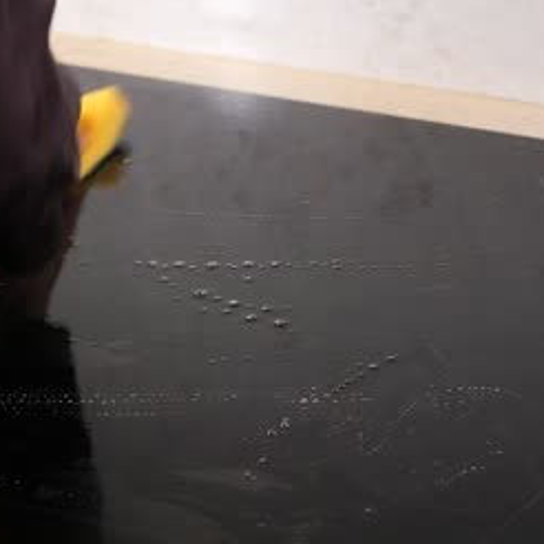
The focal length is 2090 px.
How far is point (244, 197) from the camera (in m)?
1.241
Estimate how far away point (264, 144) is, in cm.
131.5
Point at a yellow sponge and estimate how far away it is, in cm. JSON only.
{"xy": [100, 127], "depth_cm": 128.5}
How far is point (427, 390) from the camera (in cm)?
105.9
